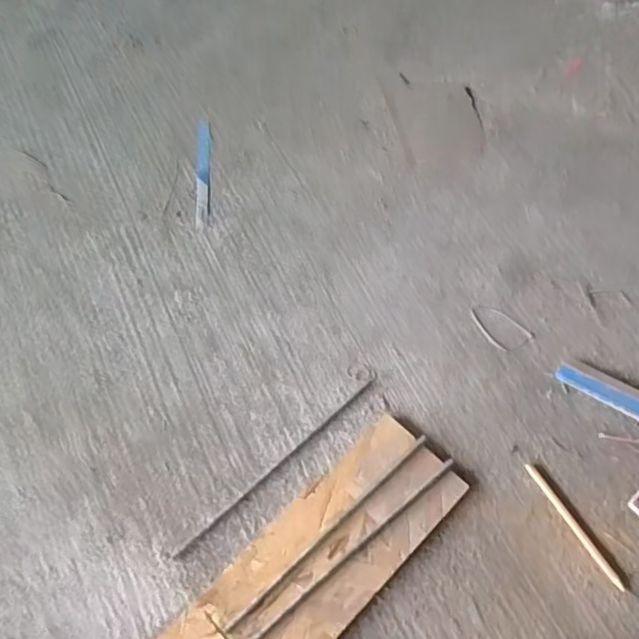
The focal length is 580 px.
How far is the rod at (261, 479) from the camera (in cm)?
58.8
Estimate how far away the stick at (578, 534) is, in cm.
54.9
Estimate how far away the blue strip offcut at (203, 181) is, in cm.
78.9
